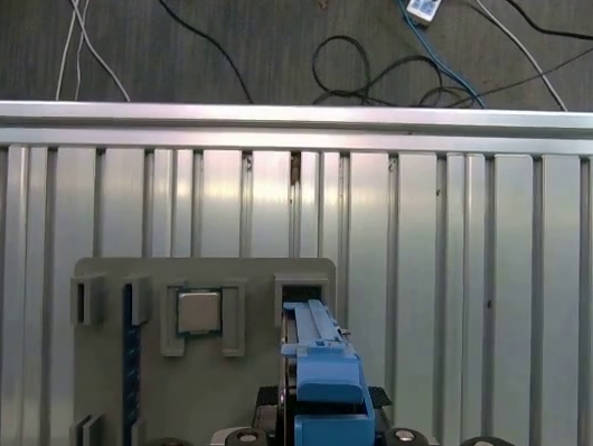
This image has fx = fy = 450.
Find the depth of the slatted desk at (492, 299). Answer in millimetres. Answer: 366 millimetres.
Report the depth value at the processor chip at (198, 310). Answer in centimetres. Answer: 33.9 centimetres.
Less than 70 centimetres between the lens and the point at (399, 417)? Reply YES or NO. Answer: YES.
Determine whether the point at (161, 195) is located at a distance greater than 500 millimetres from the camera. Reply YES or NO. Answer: NO.
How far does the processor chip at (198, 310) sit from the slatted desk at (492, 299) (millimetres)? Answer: 239 millimetres.
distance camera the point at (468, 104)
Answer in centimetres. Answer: 123.8 centimetres.
